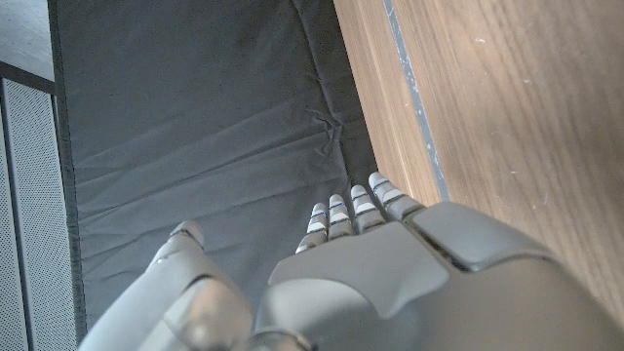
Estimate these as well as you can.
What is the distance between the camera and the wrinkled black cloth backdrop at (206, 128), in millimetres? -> 589
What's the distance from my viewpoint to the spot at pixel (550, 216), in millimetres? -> 126
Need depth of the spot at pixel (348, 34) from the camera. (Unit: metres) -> 0.476
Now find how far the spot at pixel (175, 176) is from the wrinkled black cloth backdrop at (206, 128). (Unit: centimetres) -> 14.8
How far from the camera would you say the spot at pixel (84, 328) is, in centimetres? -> 59.2
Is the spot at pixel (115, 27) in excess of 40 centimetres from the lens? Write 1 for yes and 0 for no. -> 1
